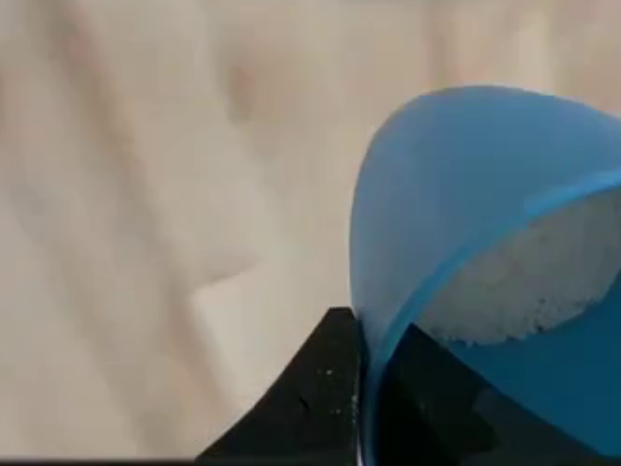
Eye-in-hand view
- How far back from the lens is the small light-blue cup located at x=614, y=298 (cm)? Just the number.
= 14.2
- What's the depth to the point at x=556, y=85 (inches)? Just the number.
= 10.7
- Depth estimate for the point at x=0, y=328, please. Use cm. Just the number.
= 24.9
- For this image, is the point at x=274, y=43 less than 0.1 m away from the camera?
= no
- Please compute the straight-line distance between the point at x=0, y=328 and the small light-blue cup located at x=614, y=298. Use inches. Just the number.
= 9.0
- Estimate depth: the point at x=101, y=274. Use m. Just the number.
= 0.251
